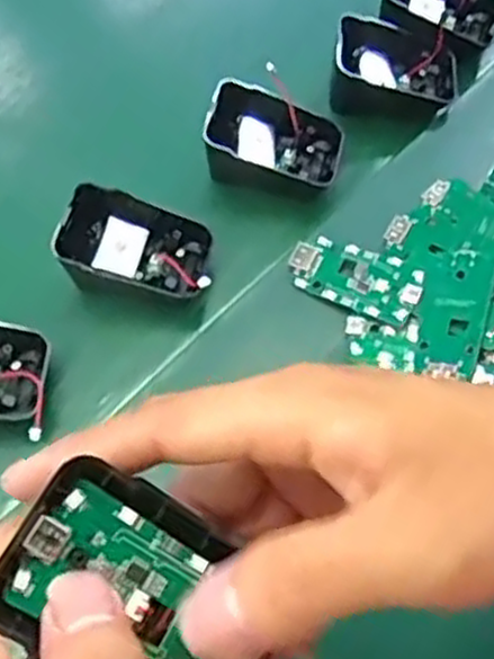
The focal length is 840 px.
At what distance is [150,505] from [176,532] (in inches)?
0.39

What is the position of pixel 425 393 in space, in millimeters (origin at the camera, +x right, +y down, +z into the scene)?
(46, 16, 212)

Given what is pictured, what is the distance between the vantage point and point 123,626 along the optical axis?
0.650 feet

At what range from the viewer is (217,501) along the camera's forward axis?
245mm

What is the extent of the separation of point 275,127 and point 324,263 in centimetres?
8.3

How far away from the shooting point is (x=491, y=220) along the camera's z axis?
1.304 ft

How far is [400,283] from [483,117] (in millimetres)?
125

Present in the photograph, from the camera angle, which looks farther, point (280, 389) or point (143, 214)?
point (143, 214)

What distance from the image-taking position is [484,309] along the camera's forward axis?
0.368 m

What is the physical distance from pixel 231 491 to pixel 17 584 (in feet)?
0.214

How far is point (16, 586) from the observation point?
203 mm

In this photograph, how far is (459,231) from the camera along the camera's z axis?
396 millimetres

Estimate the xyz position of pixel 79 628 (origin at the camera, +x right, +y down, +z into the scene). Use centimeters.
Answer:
(-3.7, 6.6, 19.5)

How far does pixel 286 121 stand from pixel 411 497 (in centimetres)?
27.5

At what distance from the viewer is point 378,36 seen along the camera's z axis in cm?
44.9

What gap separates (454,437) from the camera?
8.05 inches

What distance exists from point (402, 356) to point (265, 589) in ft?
0.660

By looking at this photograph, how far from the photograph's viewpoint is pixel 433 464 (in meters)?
0.201

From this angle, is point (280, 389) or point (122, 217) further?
point (122, 217)

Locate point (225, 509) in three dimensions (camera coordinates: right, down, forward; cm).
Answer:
(-0.6, 5.1, 24.5)
